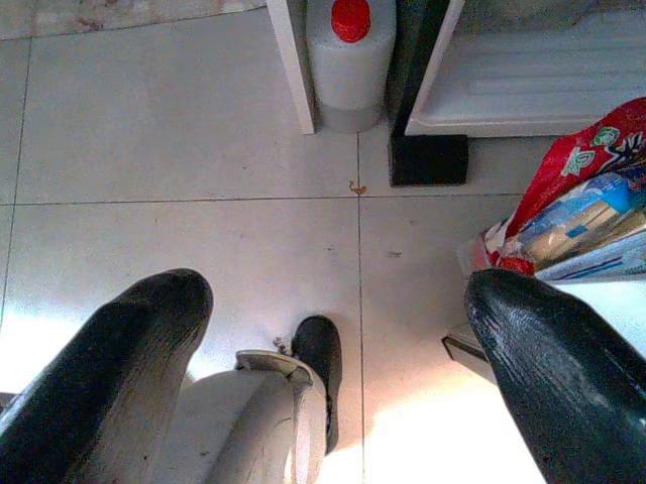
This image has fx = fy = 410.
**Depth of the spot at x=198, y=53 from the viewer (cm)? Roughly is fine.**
roughly 72 cm

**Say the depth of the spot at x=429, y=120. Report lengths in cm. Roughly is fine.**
roughly 59 cm

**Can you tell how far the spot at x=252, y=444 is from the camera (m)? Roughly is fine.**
roughly 0.18 m

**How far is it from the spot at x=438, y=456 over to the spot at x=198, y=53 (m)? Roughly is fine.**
roughly 0.76 m

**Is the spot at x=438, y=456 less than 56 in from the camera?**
yep

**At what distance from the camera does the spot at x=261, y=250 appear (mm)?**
roughly 652 mm

